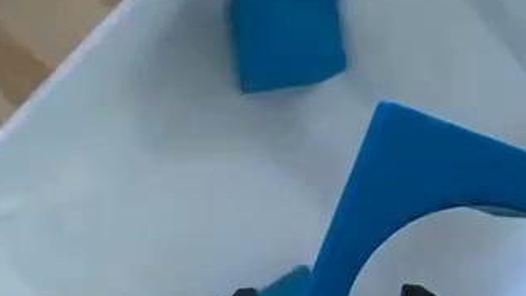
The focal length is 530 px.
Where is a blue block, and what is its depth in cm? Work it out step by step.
Location: (290, 53)
Edge pixels: (232, 37), (340, 23)
Apparent span = √((340 − 232)² + (37 − 23)²) = 109 px
Physical span ≈ 3.2 cm
Distance from the camera = focal length × physical span ÷ apparent span = 530 × 3.2 ÷ 109 = 15.6 cm
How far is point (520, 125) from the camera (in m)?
0.20
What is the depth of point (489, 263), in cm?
20.0
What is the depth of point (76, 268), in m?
0.18
